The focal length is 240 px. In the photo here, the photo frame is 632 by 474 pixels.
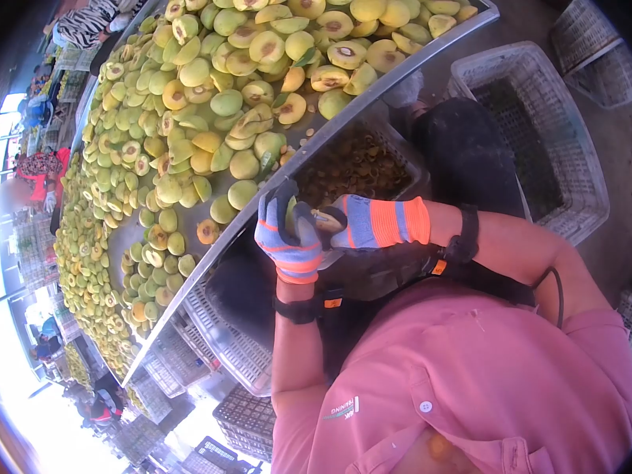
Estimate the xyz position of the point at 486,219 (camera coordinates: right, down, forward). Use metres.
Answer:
(0.201, -0.024, 0.236)

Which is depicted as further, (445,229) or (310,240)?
(310,240)

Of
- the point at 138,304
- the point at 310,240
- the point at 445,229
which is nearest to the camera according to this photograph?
the point at 445,229

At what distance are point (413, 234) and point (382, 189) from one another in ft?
1.576

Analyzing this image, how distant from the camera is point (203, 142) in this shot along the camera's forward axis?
38.3cm

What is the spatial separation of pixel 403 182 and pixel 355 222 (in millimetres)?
501

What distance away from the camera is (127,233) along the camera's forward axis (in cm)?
63.6

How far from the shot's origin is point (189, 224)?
529 mm

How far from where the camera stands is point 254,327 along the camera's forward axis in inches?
15.28

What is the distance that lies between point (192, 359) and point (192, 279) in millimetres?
961

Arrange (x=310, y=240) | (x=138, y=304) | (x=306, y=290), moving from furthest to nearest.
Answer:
(x=138, y=304) > (x=306, y=290) > (x=310, y=240)

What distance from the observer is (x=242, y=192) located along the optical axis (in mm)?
421

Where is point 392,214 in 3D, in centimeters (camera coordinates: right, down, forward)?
(8.8, -2.6, 27.2)

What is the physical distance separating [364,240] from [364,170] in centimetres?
47.1

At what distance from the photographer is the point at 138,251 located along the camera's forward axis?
59.4 cm

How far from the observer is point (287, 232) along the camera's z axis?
0.956 feet

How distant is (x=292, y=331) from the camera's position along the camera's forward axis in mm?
338

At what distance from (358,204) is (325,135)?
126mm

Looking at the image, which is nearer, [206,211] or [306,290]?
[306,290]

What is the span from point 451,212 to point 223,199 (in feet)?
1.279

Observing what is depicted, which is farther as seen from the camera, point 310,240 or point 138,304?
point 138,304

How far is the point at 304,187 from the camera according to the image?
0.797 m

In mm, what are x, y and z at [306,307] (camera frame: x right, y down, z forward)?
(-14, 99, 336)
